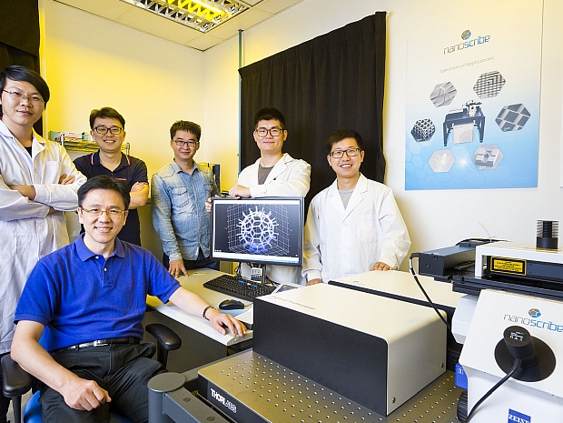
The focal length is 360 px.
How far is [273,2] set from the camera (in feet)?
9.27

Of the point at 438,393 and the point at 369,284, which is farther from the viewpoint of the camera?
the point at 369,284

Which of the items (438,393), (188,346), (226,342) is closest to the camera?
(438,393)

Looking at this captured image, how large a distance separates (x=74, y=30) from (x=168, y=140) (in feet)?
3.94

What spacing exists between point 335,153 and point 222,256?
3.01 ft

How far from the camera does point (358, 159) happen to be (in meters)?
2.17

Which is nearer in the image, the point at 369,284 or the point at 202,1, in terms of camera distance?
the point at 369,284

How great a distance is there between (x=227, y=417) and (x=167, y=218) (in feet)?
6.14

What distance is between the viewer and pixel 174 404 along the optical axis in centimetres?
73

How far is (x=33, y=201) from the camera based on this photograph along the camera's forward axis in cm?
170

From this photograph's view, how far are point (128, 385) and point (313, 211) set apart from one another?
142 cm

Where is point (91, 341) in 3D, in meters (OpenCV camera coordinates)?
(-0.76, 0.52, 1.39)

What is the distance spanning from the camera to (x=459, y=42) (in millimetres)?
2062

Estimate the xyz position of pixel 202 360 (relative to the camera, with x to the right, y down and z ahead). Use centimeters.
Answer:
(-51, 96, 229)

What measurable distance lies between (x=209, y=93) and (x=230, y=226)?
2425 mm

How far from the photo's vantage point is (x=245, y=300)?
5.66 feet

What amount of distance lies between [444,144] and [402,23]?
0.86 meters

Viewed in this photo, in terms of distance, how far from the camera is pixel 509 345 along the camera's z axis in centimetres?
49

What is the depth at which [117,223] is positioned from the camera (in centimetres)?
150

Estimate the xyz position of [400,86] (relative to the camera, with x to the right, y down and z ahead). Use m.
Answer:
(0.78, -0.81, 2.33)

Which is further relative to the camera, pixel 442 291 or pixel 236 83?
pixel 236 83

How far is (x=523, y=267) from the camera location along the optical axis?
64 cm

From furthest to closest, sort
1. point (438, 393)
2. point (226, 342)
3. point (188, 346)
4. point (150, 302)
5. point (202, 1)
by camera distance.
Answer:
point (202, 1)
point (188, 346)
point (150, 302)
point (226, 342)
point (438, 393)
